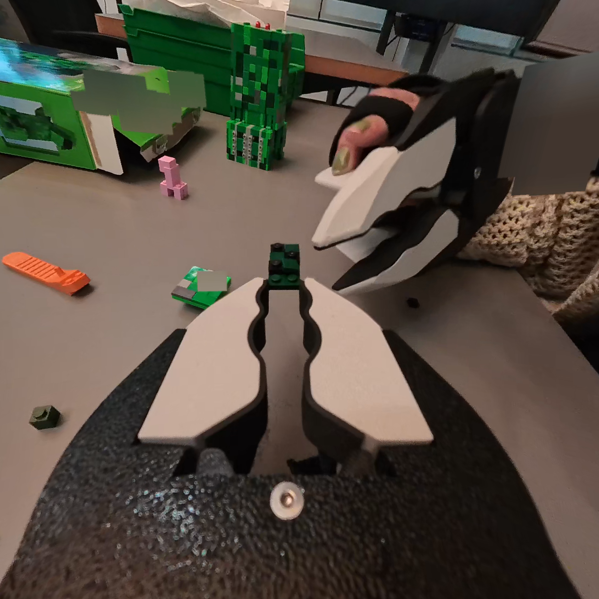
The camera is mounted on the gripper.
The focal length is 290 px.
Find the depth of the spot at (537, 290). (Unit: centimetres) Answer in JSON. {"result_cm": 32.4}
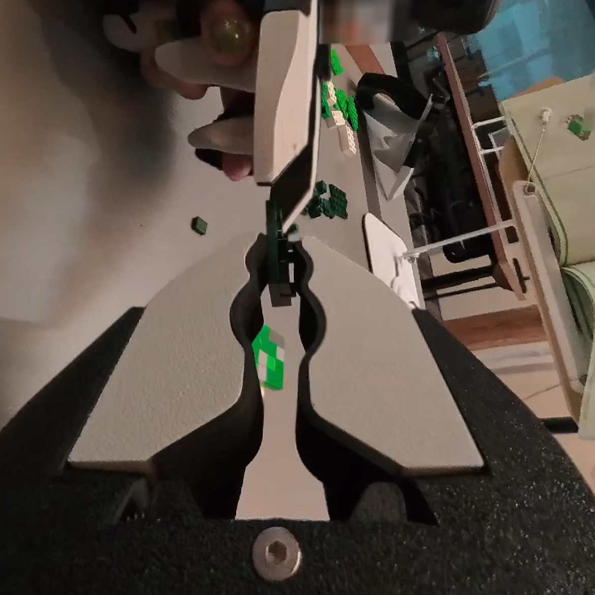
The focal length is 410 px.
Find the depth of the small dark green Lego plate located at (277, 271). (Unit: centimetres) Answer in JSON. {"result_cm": 12.5}
